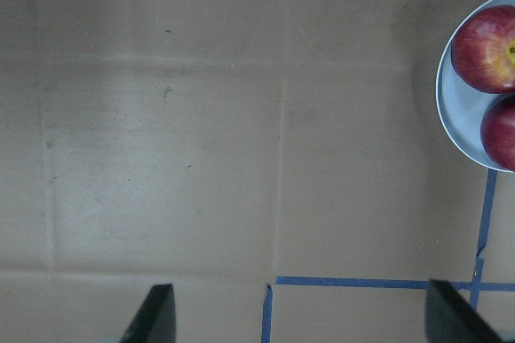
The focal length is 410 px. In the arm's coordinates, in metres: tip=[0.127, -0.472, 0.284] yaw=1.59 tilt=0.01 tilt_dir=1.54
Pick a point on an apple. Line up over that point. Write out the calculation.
Apple: at (501, 45)
Going straight down, the gripper lands at: (276, 167)
Gap right in the picture ~ 0.195 m
Gap up in the picture ~ 0.115 m
Picture right, in the arm's axes = (cos(yaw), sin(yaw)) = (cos(1.59), sin(1.59)) = (-0.019, 1.000)
Picture up, in the arm's axes = (-sin(yaw), cos(yaw)) = (-1.000, -0.019)
Move = gap right * picture right + gap up * picture up = 0.195 * (-0.019, 1.000) + 0.115 * (-1.000, -0.019) = (-0.119, 0.193) m
Goal = tip + move = (0.127, -0.472) + (-0.119, 0.193) = (0.008, -0.279) m
Length of the move = sqrt((-0.119)**2 + 0.193**2) = 0.227 m
Lined up already (within 0.02 m)? 0.227 >= 0.02, so no
